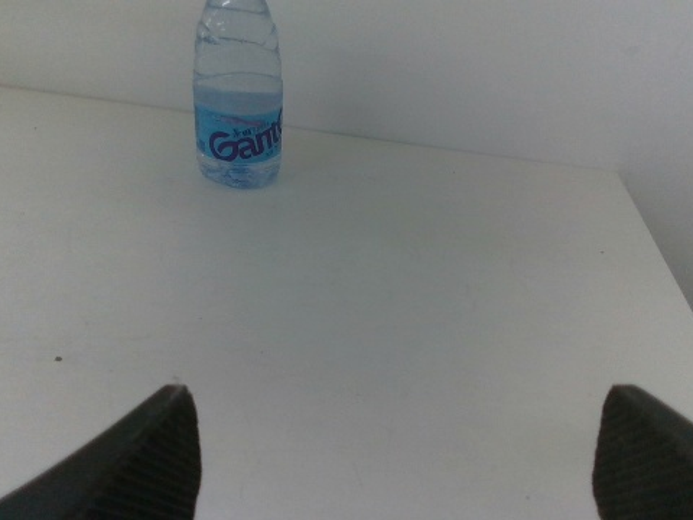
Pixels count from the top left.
Which of the bare white table at (378, 275) and pixel (250, 408) is at the front, depth-wise? Answer: Pixel (250, 408)
Say the depth of pixel (607, 198). Answer: 58.7 cm
What is the direct line distance between the bare white table at (378, 275) and pixel (660, 240)? Answer: 38.8 cm
Which one is more in the foreground, pixel (640, 247) or pixel (361, 306)? Answer: Pixel (361, 306)
I'd like the distance from the camera to pixel (676, 386). Answer: 37.0 cm
Give me the depth of pixel (692, 376). Answer: 38.1 cm
Estimate the distance that separates pixel (640, 247) and pixel (361, 306). Answer: 24.9 cm
